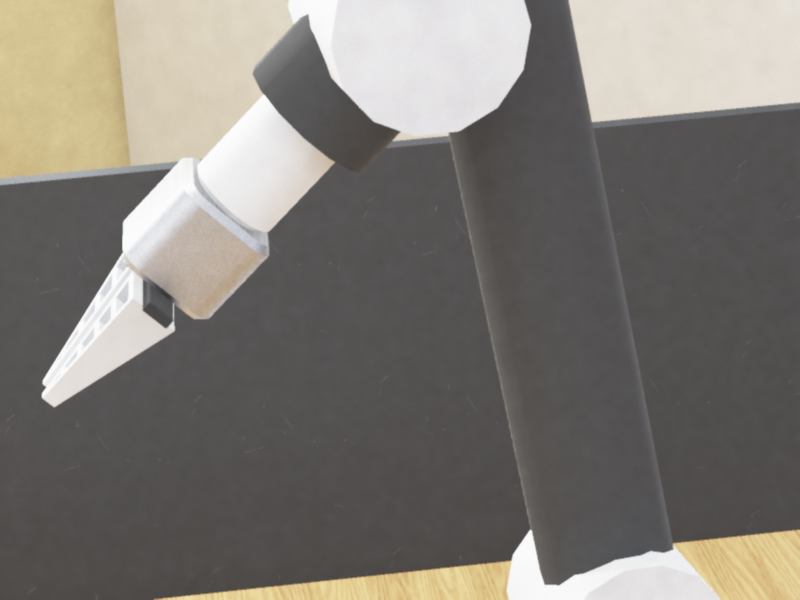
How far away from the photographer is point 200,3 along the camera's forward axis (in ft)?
19.123

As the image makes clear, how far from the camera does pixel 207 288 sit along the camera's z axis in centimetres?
139.5

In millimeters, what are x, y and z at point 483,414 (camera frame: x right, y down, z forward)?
(65, 89, 2218)

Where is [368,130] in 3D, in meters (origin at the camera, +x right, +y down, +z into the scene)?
(-0.015, -0.081, 1.363)

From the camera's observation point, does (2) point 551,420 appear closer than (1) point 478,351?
Yes

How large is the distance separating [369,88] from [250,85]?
4478 mm

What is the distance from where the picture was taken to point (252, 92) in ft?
18.979

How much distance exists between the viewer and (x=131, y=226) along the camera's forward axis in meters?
1.408

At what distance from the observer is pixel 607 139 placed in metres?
2.165

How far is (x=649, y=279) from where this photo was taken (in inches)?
86.66

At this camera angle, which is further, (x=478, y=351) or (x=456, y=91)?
(x=478, y=351)

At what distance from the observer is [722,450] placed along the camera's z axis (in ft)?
7.378

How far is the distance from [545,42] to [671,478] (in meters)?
0.890

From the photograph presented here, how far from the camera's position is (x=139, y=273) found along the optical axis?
1390 mm

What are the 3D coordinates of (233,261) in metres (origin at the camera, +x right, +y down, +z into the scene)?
(-0.081, -0.019, 1.390)

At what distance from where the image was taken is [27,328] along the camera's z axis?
84.98 inches

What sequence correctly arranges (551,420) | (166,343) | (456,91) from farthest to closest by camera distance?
(166,343)
(551,420)
(456,91)

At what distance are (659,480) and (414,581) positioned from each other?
0.585m

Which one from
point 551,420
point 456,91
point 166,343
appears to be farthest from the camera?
point 166,343

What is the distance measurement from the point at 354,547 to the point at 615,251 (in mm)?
809

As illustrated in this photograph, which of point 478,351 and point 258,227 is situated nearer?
point 258,227

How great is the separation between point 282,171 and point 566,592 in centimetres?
28.8

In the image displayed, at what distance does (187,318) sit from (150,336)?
30.52 inches
